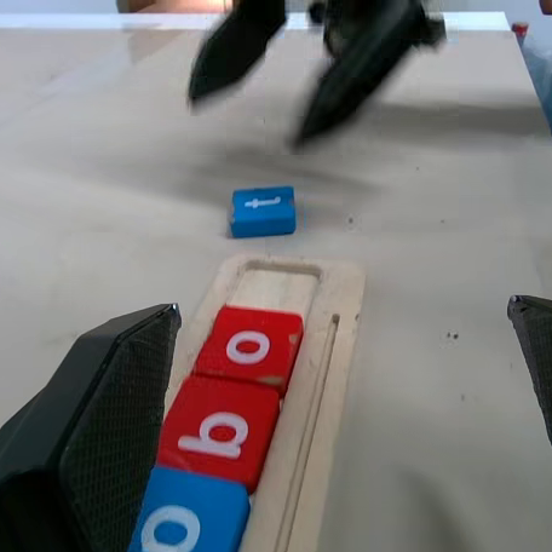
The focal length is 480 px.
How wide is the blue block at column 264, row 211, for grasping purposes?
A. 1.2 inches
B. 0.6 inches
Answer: A.
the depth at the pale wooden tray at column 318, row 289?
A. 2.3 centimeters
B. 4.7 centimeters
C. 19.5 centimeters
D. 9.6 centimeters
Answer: C.
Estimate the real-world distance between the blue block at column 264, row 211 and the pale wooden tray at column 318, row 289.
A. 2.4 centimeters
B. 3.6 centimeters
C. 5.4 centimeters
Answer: C.
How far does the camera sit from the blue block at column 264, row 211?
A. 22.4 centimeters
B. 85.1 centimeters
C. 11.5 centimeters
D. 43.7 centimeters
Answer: A.
